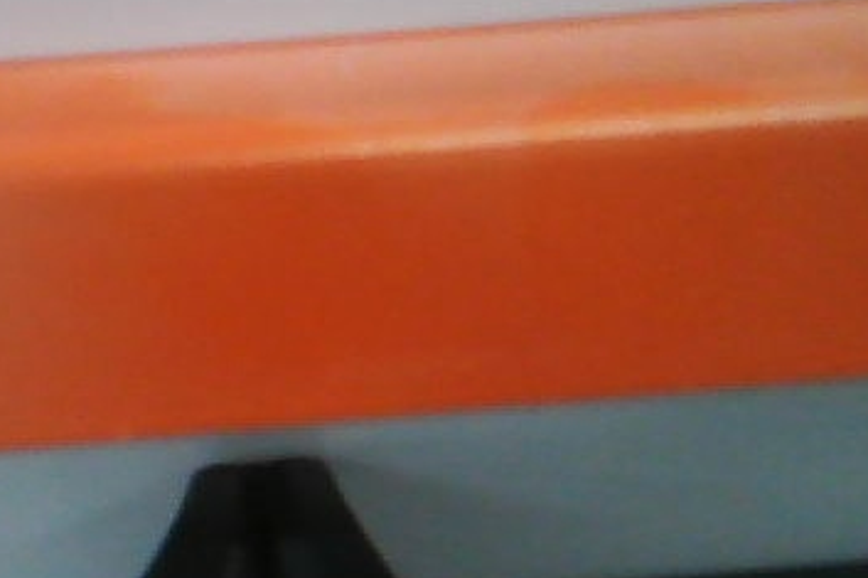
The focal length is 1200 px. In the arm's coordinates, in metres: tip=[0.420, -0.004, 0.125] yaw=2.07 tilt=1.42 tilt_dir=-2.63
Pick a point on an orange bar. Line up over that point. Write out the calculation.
Orange bar: pixel (286, 261)
Going straight down, the gripper lands at: (259, 545)
Error right in the image ~ 0.003 m
Error up in the image ~ -0.018 m (as if seen from straight overhead; perspective puts the point's pixel above the landing spot)
Image right, in the arm's axes = (cos(yaw), sin(yaw)) = (cos(2.07), sin(2.07)) = (-0.479, 0.878)
Image up, in the arm's axes = (-sin(yaw), cos(yaw)) = (-0.878, -0.479)
Move = error right * image right + error up * image up = 0.003 * (-0.479, 0.878) + (-0.018) * (-0.878, -0.479) = (0.014, 0.011) m
Goal = tip + move = (0.420, -0.004) + (0.014, 0.011) = (0.434, 0.007) m
Distance to move = sqrt(0.014**2 + 0.011**2) = 0.018 m
Lined up already (within 0.02 m)? 0.018 < 0.02, so yes
